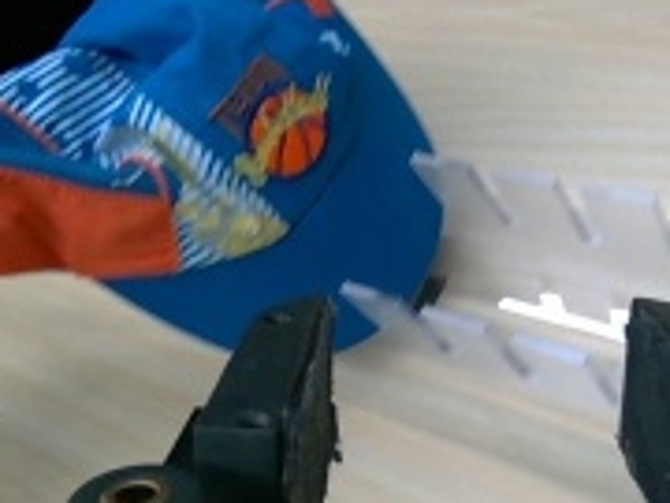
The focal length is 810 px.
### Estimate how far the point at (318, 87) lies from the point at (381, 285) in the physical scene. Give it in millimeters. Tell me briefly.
About 88 millimeters, straight-line.

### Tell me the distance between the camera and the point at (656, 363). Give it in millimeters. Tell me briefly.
92 millimeters.

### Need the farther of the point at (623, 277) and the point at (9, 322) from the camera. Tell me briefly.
I'd go with the point at (9, 322).

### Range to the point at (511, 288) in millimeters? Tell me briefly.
Around 362 millimeters.

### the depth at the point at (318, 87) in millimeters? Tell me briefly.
290 millimeters.

